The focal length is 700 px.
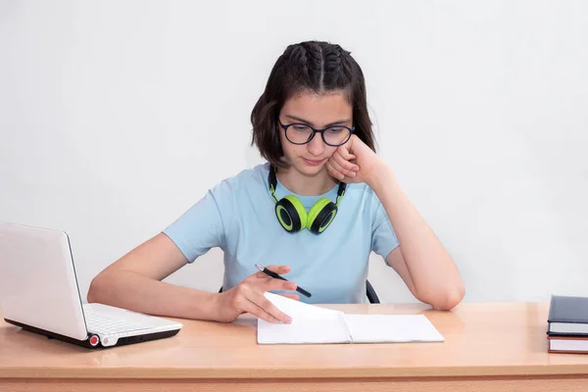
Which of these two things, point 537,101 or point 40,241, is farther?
point 537,101

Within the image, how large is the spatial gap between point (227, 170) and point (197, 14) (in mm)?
680

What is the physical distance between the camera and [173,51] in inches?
119

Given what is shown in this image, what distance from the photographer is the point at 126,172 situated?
9.98ft

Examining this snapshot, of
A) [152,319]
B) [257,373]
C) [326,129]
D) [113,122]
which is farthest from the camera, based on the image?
[113,122]

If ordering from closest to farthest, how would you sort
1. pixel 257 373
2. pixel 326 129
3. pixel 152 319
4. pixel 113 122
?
pixel 257 373
pixel 152 319
pixel 326 129
pixel 113 122

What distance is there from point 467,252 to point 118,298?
1.86 m

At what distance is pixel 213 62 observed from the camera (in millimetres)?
3027

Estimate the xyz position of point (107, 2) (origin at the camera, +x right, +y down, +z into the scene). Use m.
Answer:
(-0.79, -0.82, 2.98)

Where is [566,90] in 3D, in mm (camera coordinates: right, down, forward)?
(1199, -463, 3076)

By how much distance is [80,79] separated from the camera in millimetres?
3000

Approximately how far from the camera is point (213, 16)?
3.01 meters

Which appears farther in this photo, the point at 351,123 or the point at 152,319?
the point at 351,123

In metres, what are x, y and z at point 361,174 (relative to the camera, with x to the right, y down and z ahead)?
(0.19, -0.06, 1.96)

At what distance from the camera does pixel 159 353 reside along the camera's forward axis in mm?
1373

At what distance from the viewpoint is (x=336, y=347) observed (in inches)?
55.9

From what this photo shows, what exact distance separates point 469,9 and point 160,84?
138cm

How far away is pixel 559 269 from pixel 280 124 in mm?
1809

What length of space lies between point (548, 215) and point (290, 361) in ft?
7.05

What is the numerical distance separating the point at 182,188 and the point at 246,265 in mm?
1129

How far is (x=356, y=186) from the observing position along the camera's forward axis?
84.0 inches

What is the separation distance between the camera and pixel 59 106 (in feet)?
9.87

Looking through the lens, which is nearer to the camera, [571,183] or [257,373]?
[257,373]
